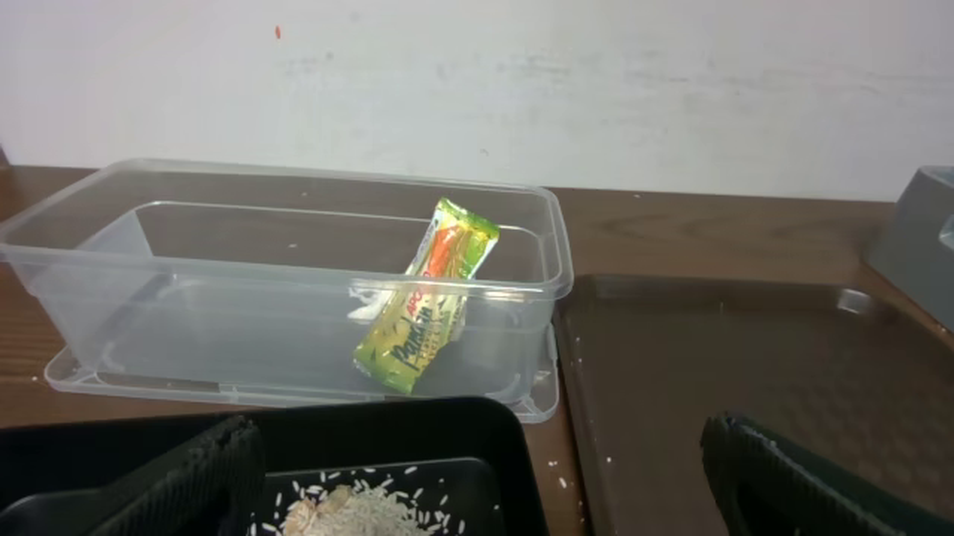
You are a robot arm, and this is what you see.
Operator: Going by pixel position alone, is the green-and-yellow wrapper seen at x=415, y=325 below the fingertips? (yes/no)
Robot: no
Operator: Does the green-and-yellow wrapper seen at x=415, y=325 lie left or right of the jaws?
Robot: left
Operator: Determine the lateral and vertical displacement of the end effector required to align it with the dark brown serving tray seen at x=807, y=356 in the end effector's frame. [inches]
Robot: 9.8 right, 5.9 down
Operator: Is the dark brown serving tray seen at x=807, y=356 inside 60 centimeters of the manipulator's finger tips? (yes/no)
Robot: yes
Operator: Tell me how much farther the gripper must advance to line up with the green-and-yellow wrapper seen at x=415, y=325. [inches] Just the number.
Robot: 6.5
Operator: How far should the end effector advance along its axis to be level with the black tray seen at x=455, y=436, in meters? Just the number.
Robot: 0.131
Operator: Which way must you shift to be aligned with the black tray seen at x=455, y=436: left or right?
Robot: left
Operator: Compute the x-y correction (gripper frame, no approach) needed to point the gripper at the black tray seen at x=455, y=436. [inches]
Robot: 0.5 left, 5.2 down
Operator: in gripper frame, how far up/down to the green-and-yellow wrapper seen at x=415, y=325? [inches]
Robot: 3.1 down
